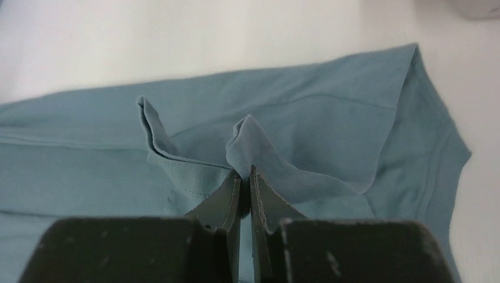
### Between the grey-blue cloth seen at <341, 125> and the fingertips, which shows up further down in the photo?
the fingertips

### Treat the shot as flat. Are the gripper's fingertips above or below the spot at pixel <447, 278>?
above

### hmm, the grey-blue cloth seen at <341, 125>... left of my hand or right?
right

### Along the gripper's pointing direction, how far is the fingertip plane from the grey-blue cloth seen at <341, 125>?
3.6 inches

